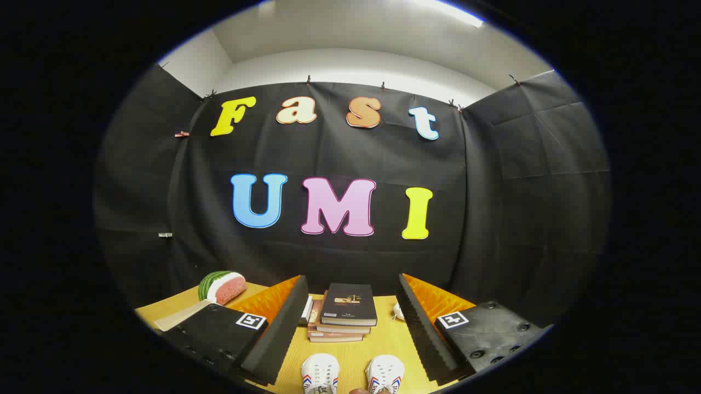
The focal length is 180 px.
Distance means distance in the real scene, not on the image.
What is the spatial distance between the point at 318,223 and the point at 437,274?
32.61 inches

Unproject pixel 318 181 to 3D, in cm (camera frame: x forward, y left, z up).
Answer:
(90.3, 18.8, 13.0)

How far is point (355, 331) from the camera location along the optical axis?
41.3 cm

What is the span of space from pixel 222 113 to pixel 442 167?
5.141 ft

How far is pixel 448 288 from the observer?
1.016 metres

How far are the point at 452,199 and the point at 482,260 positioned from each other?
1.640 ft

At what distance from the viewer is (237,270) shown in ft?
2.634

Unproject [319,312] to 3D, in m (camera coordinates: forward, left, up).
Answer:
(0.507, 0.125, -0.433)

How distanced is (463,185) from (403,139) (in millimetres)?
539

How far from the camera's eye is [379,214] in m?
0.942

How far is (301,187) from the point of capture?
2.922ft

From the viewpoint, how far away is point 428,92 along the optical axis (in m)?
1.109

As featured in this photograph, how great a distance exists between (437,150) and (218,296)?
145.2 cm

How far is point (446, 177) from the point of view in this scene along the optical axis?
1.036 m

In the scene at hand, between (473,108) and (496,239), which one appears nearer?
(496,239)

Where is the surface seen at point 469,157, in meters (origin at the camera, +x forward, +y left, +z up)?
(1.095, -0.842, 0.396)

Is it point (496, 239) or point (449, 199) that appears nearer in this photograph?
point (496, 239)

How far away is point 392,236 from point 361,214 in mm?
218

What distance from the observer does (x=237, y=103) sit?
842mm

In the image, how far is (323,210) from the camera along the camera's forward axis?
2.945 feet

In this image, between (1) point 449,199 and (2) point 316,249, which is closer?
(2) point 316,249
